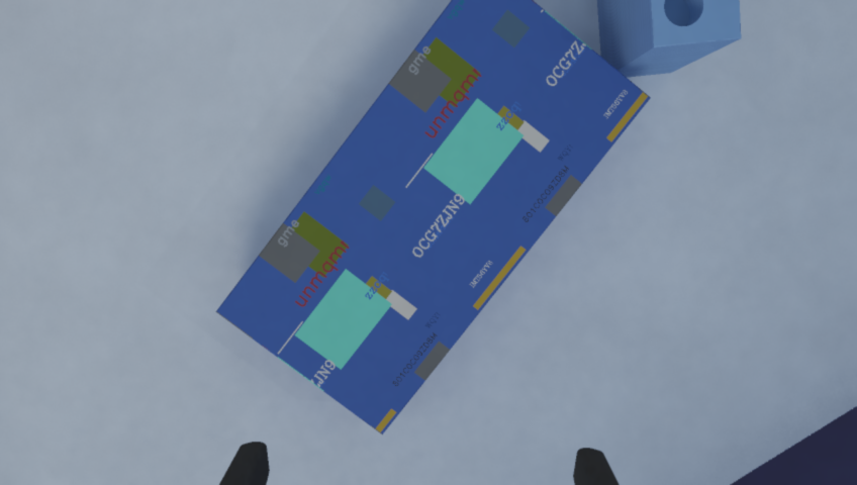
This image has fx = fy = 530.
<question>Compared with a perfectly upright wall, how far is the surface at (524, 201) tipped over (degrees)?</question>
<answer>90°.</answer>
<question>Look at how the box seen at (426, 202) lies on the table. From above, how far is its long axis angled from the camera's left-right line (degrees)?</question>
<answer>52°.</answer>
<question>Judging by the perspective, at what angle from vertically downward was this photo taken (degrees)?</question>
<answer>5°.</answer>
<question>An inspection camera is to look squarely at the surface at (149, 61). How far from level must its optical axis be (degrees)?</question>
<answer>90°.</answer>
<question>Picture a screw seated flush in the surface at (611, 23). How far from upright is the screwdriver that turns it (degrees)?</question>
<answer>90°.</answer>
